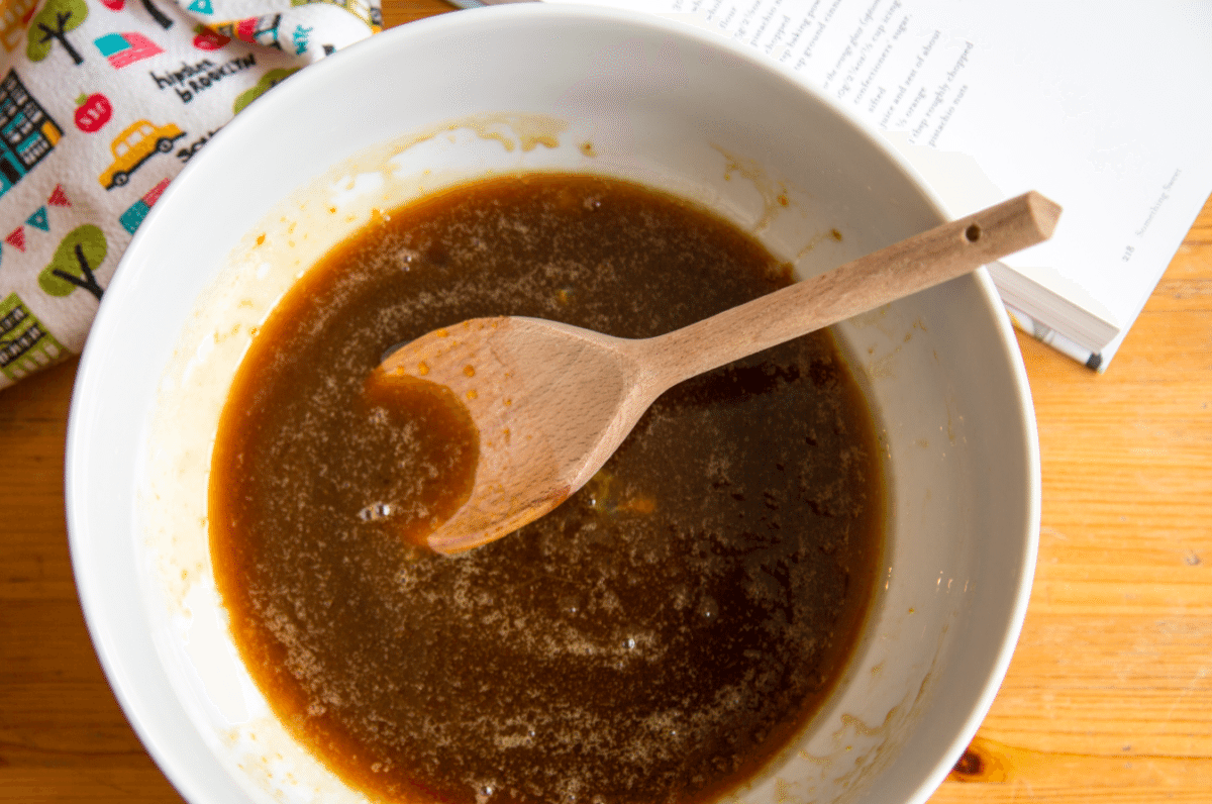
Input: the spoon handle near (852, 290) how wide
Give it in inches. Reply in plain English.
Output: Measured across, the spoon handle near (852, 290) comes to 0.6 inches.
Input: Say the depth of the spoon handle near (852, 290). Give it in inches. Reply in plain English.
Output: The distance from the camera to the spoon handle near (852, 290) comes out to 12.8 inches.
